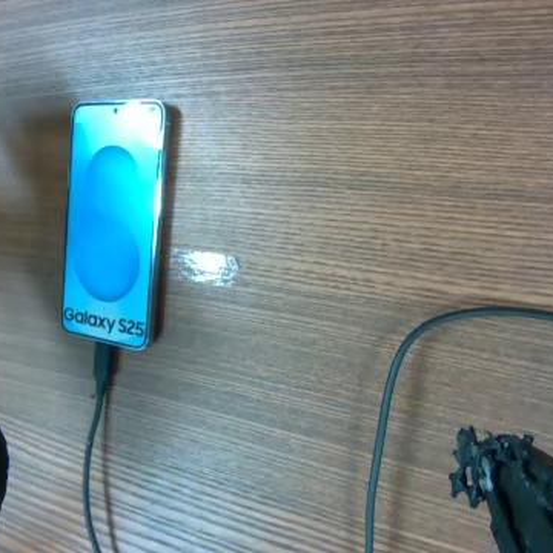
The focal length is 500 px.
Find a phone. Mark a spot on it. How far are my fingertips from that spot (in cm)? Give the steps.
Where the fingertips would meet: pixel (246, 458), depth ≈ 9.5 cm
Phone: pixel (117, 169), depth ≈ 29.7 cm
Ahead = object depth - fingertip depth = 29.7 - 9.5 = 20.2 cm
Right of the fingertips ≈ -7.7 cm
Down from the fingertips ≈ -9.8 cm
Total distance = √(ahead² + right² + down²) = √(20.2² + (-7.7)² + (-9.8)²) = 23.7 cm
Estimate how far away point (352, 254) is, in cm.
25.5
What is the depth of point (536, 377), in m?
0.225
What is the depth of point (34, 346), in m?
0.343
